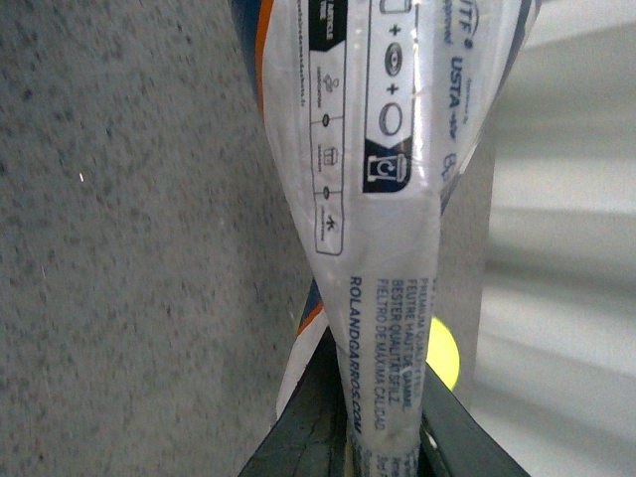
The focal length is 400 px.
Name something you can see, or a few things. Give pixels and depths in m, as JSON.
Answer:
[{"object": "can", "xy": [384, 148], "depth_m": 0.057}]

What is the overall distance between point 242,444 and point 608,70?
1.459 ft

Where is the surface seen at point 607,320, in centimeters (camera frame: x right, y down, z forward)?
(29.2, 7.8, 39.6)

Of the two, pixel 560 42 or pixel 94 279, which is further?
pixel 560 42

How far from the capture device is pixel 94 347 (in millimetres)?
167

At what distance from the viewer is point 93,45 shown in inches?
5.84

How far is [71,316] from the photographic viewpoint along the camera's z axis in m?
0.158

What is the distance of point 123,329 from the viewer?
175 millimetres

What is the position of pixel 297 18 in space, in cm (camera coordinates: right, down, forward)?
(-0.3, -3.5, 6.1)

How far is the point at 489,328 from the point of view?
18.46 inches

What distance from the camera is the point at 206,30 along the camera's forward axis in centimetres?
18.1

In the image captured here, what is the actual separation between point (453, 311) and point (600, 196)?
0.182 metres

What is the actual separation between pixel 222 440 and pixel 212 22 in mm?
217

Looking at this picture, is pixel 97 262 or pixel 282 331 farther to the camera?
pixel 282 331

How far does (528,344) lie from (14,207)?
468 mm

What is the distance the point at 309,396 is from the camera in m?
0.071

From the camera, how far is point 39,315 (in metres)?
0.150

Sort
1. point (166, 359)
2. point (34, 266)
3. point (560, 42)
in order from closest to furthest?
point (34, 266) → point (166, 359) → point (560, 42)
